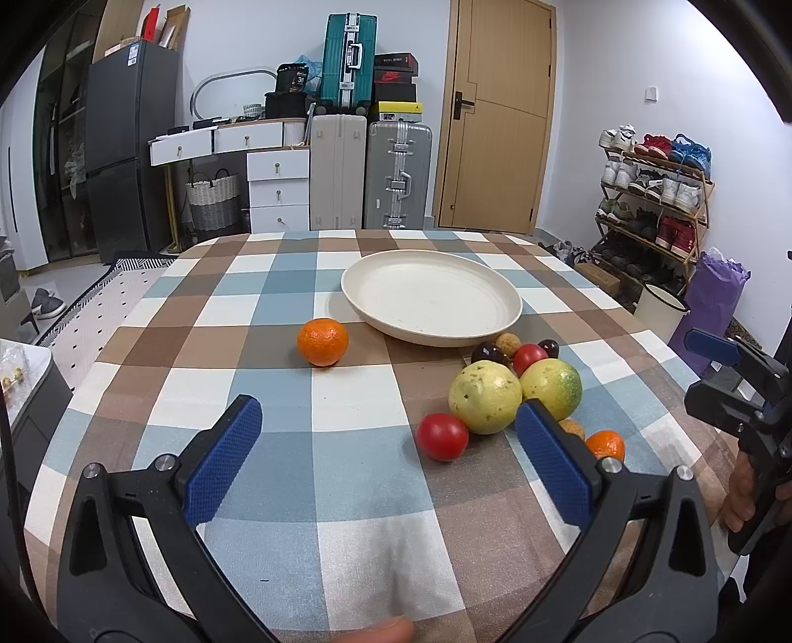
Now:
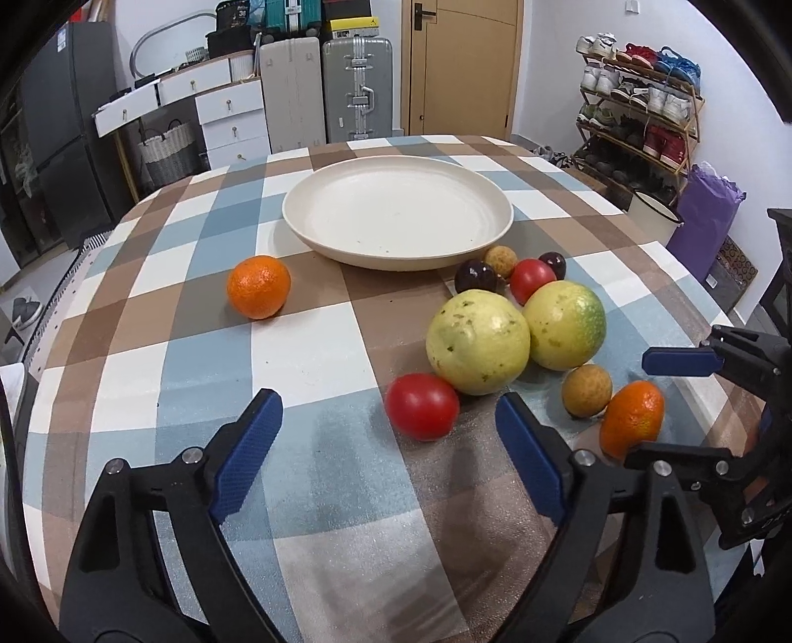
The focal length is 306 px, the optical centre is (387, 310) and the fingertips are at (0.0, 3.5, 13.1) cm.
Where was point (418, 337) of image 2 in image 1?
[441, 394]
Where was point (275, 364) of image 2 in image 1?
[331, 400]
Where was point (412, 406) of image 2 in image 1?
[435, 434]
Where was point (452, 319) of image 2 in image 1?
[469, 377]
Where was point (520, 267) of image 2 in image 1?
[522, 349]
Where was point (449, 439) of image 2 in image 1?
[459, 465]
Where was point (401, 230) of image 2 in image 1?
[433, 315]
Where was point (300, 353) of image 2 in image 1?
[351, 395]
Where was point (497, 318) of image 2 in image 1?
[499, 378]
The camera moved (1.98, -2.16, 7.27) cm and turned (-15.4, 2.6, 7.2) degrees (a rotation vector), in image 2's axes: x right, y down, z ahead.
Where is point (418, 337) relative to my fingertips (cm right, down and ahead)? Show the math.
In image 1: (441, 394)
Lens distortion: too large to triangulate
Depth by eye ≈ 21.0 cm
Right of the camera = (x - centre x) * depth / focal length = (418 - 387) * 21.0 / 306 = 2.1 cm
Down from the camera = (y - centre y) * depth / focal length = (337 - 310) * 21.0 / 306 = 1.9 cm
From the fingertips = (right, down, depth) - fingertips = (2.1, 1.9, 21.0) - (0.0, 3.5, 13.1) = (2.1, -1.6, 7.9) cm
Between the fingers? no
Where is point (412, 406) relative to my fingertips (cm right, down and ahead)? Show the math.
In image 1: (435, 434)
Lens distortion: too large to triangulate
Depth by eye ≈ 14.1 cm
Right of the camera ≈ 1.2 cm
Down from the camera ≈ 4.6 cm
From the fingertips = (right, down, depth) - fingertips = (1.2, 4.6, 14.1) - (0.0, 3.5, 13.1) = (1.2, 1.1, 1.0) cm
Between the fingers? maybe
